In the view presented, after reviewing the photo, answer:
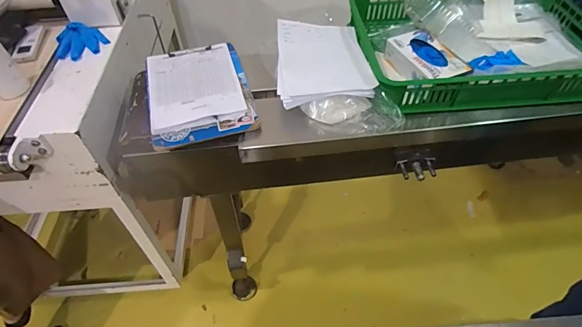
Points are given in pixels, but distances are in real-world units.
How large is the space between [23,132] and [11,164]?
6.8 centimetres

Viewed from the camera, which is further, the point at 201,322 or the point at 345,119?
the point at 201,322

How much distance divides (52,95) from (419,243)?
149.6 cm

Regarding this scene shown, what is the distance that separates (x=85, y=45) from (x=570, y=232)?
207.5 cm

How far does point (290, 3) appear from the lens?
1.587m

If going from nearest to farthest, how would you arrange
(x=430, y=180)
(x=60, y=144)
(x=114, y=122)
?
1. (x=60, y=144)
2. (x=114, y=122)
3. (x=430, y=180)

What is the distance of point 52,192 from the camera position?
0.876 meters

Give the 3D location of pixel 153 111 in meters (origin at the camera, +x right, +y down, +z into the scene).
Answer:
(-0.317, -0.119, 0.830)

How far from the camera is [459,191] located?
5.825 feet

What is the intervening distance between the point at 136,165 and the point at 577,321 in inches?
36.41

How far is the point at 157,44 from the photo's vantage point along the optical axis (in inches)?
48.85

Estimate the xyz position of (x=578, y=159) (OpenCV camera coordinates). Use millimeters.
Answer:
(1448, -20, 1823)

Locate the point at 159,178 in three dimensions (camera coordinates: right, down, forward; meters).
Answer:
(-0.345, 0.040, 0.944)

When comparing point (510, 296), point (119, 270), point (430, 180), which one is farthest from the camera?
point (430, 180)

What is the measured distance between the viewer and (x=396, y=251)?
162.7 centimetres

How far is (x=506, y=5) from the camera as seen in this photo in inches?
39.53

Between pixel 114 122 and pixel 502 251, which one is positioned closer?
pixel 114 122

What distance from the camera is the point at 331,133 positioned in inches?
32.54

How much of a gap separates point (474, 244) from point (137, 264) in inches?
58.35

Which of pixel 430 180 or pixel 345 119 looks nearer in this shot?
pixel 345 119

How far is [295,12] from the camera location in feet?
5.272

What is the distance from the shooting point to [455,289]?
1.457 metres

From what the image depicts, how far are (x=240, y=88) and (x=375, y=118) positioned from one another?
0.323 metres
